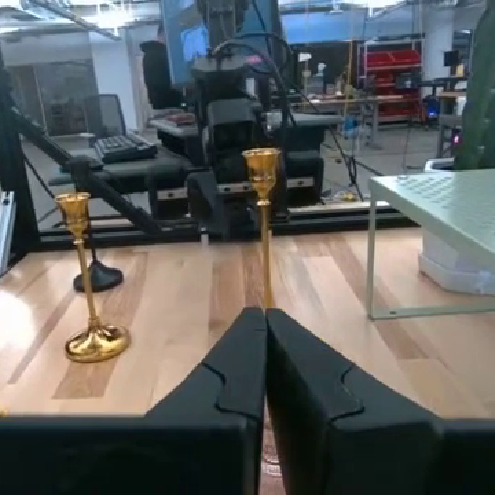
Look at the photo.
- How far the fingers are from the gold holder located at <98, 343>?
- The gold holder located at <98, 343> is 377 millimeters away.
